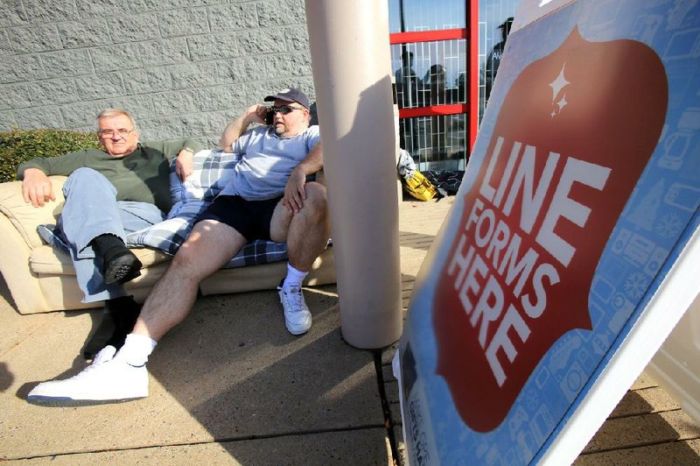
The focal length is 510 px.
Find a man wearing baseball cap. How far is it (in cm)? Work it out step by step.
Position in the image: (221, 237)
Endpoints: (93, 403), (318, 132)
Apparent span = sqrt((318 - 93)^2 + (403 - 132)^2) = 352 px
Physical span ≈ 135.5 cm
Depth = focal length * physical span / apparent span = 510 * 135.5 / 352 = 196.3 cm
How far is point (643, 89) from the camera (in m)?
0.778
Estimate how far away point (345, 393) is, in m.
1.523
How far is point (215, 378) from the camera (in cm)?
165.3
